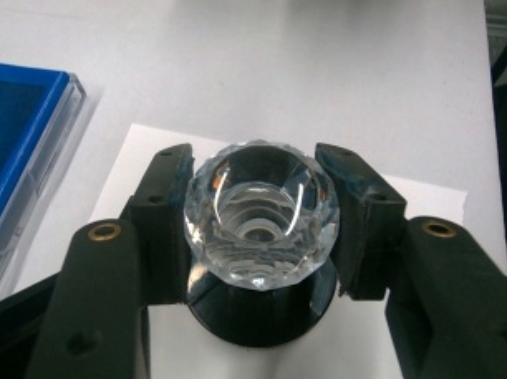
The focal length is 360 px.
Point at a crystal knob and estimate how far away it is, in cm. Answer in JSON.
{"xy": [260, 206], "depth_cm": 9.1}
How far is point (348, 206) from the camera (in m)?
0.09
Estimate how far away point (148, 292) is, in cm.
8.0
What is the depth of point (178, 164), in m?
0.10
